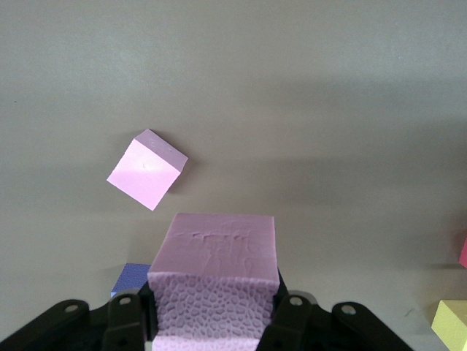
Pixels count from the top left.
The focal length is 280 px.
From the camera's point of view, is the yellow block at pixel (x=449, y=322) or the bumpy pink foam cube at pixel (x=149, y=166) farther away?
yellow block
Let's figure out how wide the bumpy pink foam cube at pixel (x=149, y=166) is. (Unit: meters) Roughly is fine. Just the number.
0.06
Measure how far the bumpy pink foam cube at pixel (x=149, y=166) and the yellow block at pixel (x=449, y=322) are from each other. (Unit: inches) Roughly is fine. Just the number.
20
